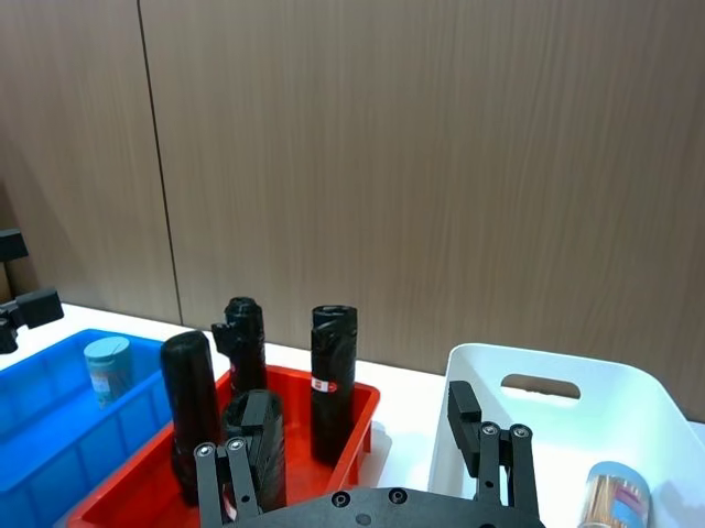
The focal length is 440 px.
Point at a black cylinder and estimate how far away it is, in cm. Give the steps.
Location: (334, 330)
Endpoints: (312, 384), (353, 385)
Apparent span = √((353 - 312)² + (385 - 384)²) = 41 px
Real span ≈ 4.1 cm
Depth = focal length · real span / apparent span = 440 · 4.1 / 41 = 44.0 cm
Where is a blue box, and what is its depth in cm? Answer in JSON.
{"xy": [67, 453], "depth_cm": 38.1}
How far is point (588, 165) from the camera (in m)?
0.47
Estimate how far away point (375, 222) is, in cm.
57.5
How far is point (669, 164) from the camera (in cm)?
44.2
